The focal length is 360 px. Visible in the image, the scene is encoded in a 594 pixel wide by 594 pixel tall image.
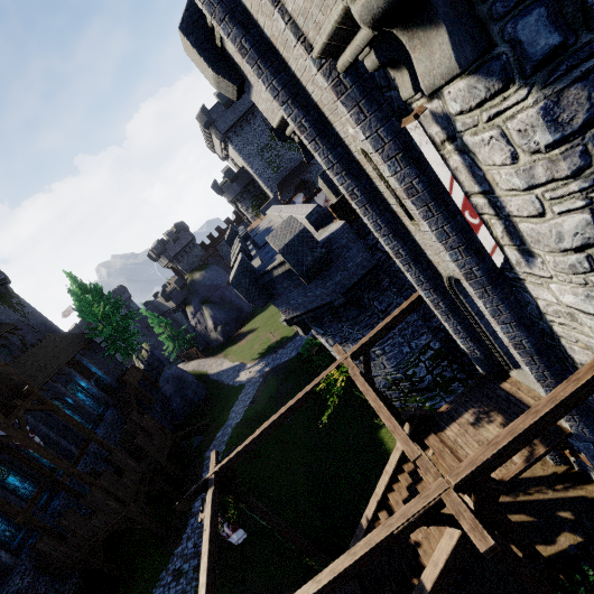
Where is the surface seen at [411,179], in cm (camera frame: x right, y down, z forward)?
(186, -189, 607)

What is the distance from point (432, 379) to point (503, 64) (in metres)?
14.9

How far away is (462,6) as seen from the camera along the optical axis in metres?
3.74

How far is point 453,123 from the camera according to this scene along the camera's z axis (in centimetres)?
500

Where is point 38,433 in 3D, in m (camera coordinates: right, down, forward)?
(-19.40, 10.25, 25.43)

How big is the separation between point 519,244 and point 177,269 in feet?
198

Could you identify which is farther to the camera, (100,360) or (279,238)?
(100,360)

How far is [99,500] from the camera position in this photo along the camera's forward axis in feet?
58.7

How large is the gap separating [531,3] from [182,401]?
1608 inches

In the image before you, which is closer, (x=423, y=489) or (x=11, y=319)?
(x=423, y=489)

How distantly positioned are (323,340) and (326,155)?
34.2 feet

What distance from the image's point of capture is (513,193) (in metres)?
5.03

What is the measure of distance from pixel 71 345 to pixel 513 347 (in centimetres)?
4045

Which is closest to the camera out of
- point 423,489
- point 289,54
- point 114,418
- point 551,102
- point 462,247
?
point 551,102

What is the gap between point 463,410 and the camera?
34.8 ft

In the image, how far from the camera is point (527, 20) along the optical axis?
12.1ft

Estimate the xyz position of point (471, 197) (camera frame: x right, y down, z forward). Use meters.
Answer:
(2.74, -1.55, 5.93)

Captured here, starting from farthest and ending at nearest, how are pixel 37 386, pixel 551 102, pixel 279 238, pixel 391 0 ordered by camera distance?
1. pixel 37 386
2. pixel 279 238
3. pixel 551 102
4. pixel 391 0

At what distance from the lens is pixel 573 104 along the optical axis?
3.95m

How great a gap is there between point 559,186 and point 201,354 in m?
51.1

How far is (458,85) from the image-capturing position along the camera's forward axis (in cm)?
444

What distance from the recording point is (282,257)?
43.5 ft

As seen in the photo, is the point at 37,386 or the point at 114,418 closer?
the point at 37,386
